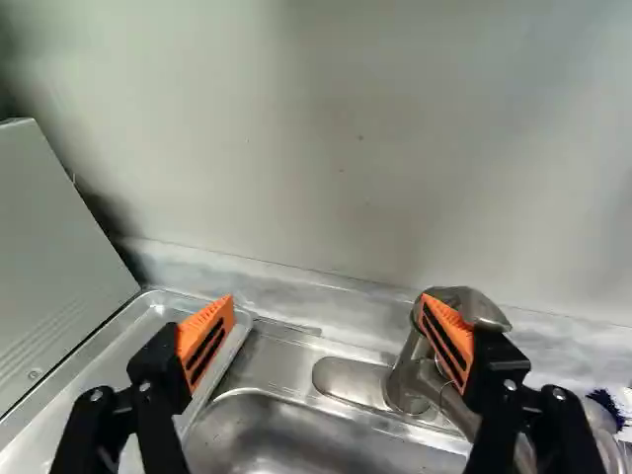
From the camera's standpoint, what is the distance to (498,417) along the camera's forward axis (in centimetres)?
9.0

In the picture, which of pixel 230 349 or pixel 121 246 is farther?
pixel 121 246

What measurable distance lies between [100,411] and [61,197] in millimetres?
354

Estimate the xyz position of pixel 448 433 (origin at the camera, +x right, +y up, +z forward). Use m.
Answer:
(0.150, -0.224, 0.280)

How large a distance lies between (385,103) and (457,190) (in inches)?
4.65

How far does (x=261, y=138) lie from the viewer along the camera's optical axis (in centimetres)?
27.5

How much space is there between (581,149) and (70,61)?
57.5cm

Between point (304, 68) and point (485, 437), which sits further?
point (304, 68)

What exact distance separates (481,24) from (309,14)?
14.1 cm

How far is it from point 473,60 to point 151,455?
312mm

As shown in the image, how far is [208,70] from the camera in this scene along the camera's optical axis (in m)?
0.246

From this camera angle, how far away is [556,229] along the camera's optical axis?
0.248m

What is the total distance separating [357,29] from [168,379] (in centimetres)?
28.4

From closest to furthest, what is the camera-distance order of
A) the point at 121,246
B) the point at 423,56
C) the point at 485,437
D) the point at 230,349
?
the point at 485,437, the point at 423,56, the point at 230,349, the point at 121,246

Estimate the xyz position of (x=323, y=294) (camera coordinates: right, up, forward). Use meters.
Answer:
(-0.003, -0.074, 0.372)

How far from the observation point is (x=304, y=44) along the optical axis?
0.699ft

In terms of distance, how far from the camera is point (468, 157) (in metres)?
0.232

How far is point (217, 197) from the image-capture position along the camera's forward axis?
0.343m

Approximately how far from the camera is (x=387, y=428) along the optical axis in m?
0.289

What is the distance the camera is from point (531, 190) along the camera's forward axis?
23.3 cm

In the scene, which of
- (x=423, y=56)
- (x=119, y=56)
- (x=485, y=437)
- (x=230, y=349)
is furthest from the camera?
(x=230, y=349)

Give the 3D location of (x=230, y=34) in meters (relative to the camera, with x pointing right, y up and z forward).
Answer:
(-0.092, 0.208, 0.222)

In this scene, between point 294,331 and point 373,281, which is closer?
point 373,281
